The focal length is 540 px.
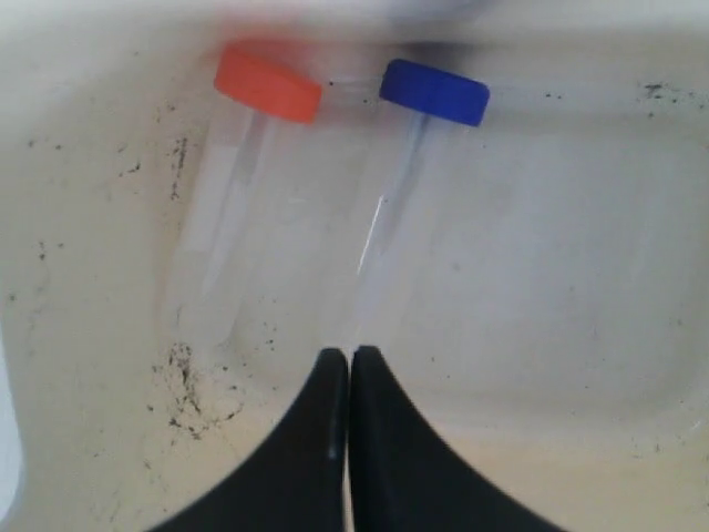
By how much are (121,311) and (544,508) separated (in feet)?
0.545

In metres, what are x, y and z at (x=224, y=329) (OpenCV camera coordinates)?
(-0.051, 0.035, 0.219)

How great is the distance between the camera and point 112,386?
180mm

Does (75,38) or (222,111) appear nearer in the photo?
(75,38)

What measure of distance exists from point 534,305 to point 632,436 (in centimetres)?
6.7

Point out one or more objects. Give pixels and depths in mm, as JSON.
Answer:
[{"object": "orange-capped tube", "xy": [268, 83], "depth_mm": 168}, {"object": "blue-capped tube", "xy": [434, 91], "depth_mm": 164}]

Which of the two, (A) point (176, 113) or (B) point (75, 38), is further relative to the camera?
(A) point (176, 113)

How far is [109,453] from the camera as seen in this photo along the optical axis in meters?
0.178

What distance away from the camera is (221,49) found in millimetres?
178

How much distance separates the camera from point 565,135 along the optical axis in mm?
190

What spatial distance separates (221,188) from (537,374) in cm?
14.0

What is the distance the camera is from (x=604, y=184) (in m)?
0.194

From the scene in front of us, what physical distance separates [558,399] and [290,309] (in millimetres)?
111

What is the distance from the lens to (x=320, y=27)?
0.578 feet

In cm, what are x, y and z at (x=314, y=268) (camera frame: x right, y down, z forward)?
(-1.5, 1.0, 20.9)

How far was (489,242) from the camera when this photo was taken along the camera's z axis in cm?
20.2

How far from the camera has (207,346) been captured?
0.724 feet
